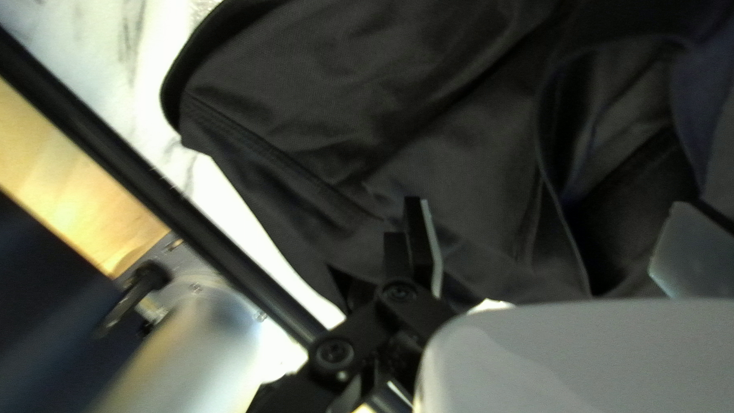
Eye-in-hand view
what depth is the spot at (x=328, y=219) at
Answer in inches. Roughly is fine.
8 inches, roughly.
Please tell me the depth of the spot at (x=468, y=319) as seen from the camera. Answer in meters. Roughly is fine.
0.08 meters or so.
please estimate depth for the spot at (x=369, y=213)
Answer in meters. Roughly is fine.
The camera is 0.20 meters from the spot at (x=369, y=213).
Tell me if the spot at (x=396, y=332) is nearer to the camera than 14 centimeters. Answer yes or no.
Yes.
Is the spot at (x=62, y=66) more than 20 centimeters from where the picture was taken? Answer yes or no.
Yes.
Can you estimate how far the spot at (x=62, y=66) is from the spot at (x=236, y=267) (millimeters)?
167 millimeters or so.
